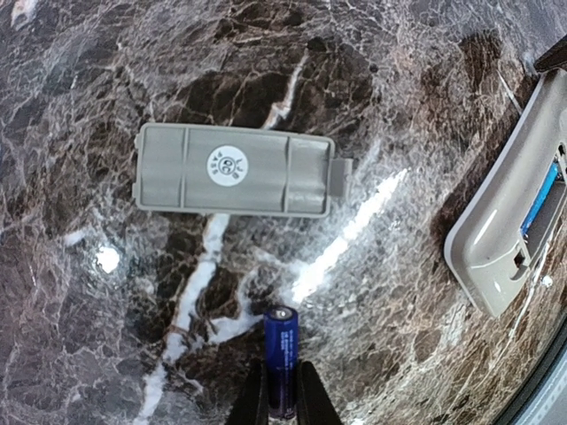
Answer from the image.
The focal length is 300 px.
<question>Before I do anything, I need to know how wide the grey battery cover @ (235, 170) is. Tell me briefly.</question>
<answer>Around 0.024 m across.</answer>
<question>longest dimension the grey battery cover @ (235, 170)
Tell me briefly.</question>
<answer>0.058 m.</answer>
<question>the depth at the remote @ (518, 221)? Tell me briefly.</question>
<answer>0.088 m.</answer>
<question>Depth reading at the grey battery cover @ (235, 170)? Tell me briefly.</question>
<answer>About 0.082 m.</answer>
